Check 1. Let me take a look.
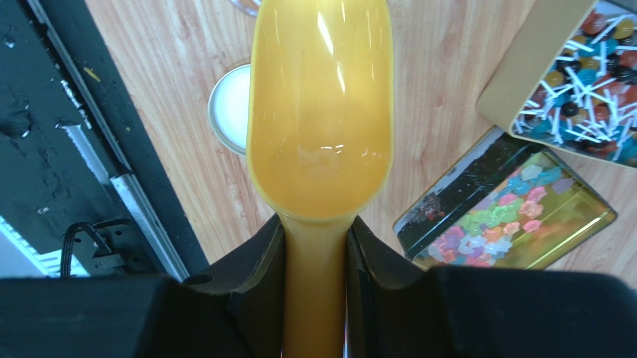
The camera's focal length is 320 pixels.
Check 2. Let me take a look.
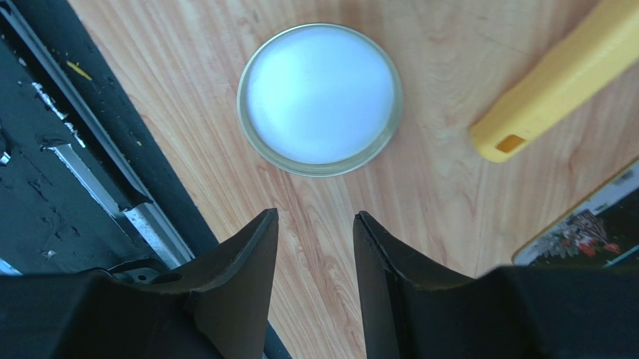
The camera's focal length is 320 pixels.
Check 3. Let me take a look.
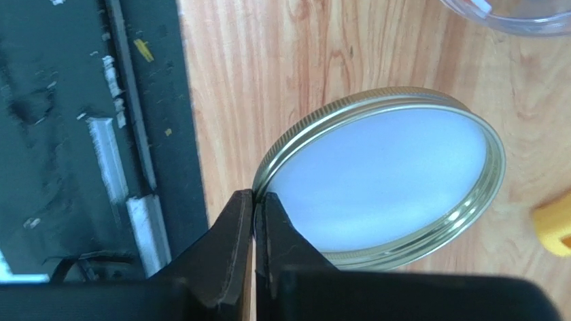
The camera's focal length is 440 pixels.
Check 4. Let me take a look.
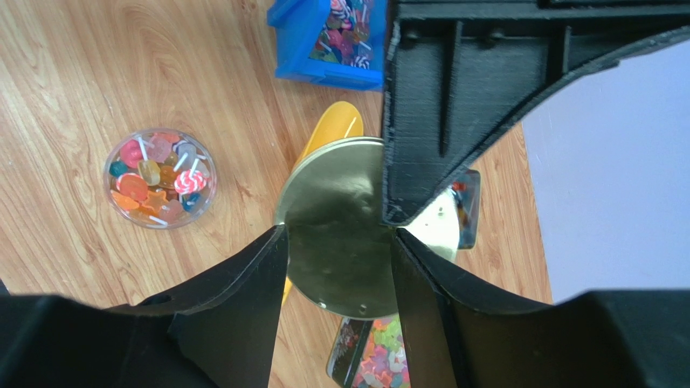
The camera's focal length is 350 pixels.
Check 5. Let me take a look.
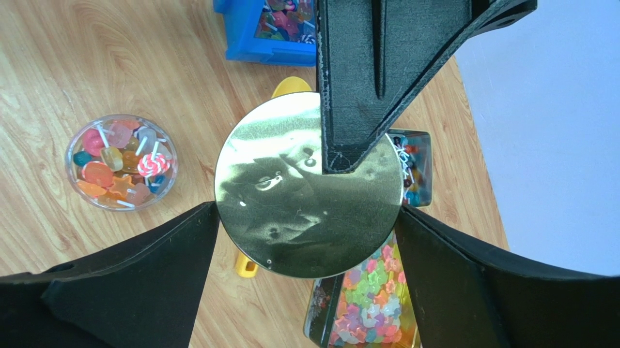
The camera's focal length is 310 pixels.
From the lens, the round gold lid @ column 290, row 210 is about 0.134 m away.
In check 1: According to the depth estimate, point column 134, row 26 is 0.226 m from the camera.
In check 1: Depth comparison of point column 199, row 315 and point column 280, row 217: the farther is point column 280, row 217.
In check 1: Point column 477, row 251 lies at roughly 0.401 m from the camera.
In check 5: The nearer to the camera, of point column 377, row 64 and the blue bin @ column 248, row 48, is point column 377, row 64.
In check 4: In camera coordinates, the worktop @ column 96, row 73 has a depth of 0.298 m.
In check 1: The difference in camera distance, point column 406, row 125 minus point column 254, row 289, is 0.239 m.
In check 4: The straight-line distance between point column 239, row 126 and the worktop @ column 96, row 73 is 0.128 m.
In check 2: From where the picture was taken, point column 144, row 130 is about 0.203 m away.
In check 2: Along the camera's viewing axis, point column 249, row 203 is 0.220 m out.
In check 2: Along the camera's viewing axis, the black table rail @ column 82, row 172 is 0.196 m out.
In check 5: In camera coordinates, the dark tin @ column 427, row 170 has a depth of 0.493 m.
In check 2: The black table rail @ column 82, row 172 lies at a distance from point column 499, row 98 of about 0.252 m.
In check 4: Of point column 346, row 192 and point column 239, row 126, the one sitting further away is point column 239, row 126.
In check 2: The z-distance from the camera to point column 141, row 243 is 0.235 m.
